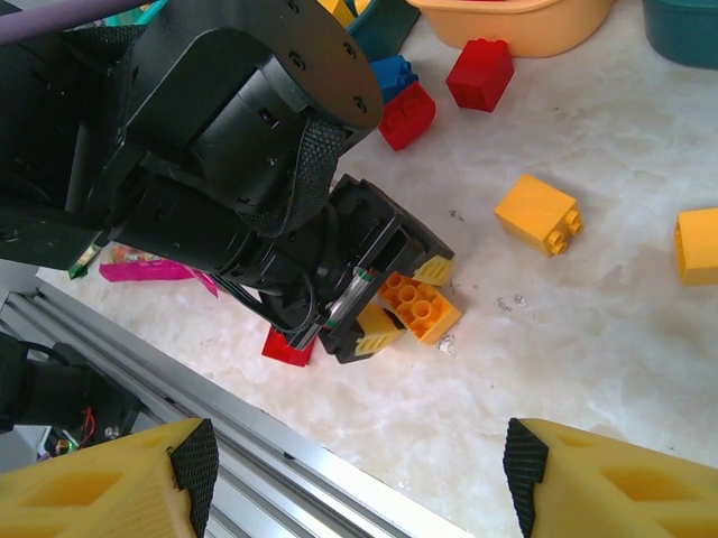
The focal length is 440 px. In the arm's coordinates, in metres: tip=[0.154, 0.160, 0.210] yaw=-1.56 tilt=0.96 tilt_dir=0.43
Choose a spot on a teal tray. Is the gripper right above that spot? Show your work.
Teal tray: pixel (681, 27)
Going straight down, the gripper lands at: (537, 449)
Error right in the picture: about 0.119 m
Error up in the picture: about 0.217 m
Picture right, in the arm's axes = (cos(yaw), sin(yaw)) = (cos(-1.56), sin(-1.56)) = (0.011, -1.000)
Picture up, in the arm's axes = (-sin(yaw), cos(yaw)) = (1.000, 0.011)
Move = error right * picture right + error up * picture up = 0.119 * (0.011, -1.000) + 0.217 * (1.000, 0.011) = (0.218, -0.117) m
Goal = tip + move = (0.154, 0.160) + (0.218, -0.117) = (0.372, 0.043) m
Length of the move = sqrt(0.218^2 + (-0.117)^2) = 0.247 m
Lined up (within 0.02 m)? 0.247 >= 0.02, so no
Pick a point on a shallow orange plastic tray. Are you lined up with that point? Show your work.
Shallow orange plastic tray: pixel (540, 28)
Going straight down, the gripper lands at: (537, 449)
Error right in the picture: about 0.051 m
Error up in the picture: about 0.268 m
Picture right, in the arm's axes = (cos(yaw), sin(yaw)) = (cos(-1.56), sin(-1.56)) = (0.011, -1.000)
Picture up, in the arm's axes = (-sin(yaw), cos(yaw)) = (1.000, 0.011)
Move = error right * picture right + error up * picture up = 0.051 * (0.011, -1.000) + 0.268 * (1.000, 0.011) = (0.269, -0.048) m
Goal = tip + move = (0.154, 0.160) + (0.269, -0.048) = (0.423, 0.112) m
Length of the move = sqrt(0.269^2 + (-0.048)^2) = 0.273 m
Lined up (within 0.02 m)? 0.273 >= 0.02, so no
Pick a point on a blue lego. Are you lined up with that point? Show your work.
Blue lego: pixel (393, 72)
Going straight down, the gripper lands at: (537, 449)
Error right in the picture: about -0.062 m
Error up in the picture: about 0.292 m
Picture right, in the arm's axes = (cos(yaw), sin(yaw)) = (cos(-1.56), sin(-1.56)) = (0.011, -1.000)
Picture up, in the arm's axes = (-sin(yaw), cos(yaw)) = (1.000, 0.011)
Move = error right * picture right + error up * picture up = -0.062 * (0.011, -1.000) + 0.292 * (1.000, 0.011) = (0.291, 0.065) m
Goal = tip + move = (0.154, 0.160) + (0.291, 0.065) = (0.445, 0.225) m
Length of the move = sqrt(0.291^2 + 0.065^2) = 0.298 m
Lined up (within 0.02 m)? 0.298 >= 0.02, so no
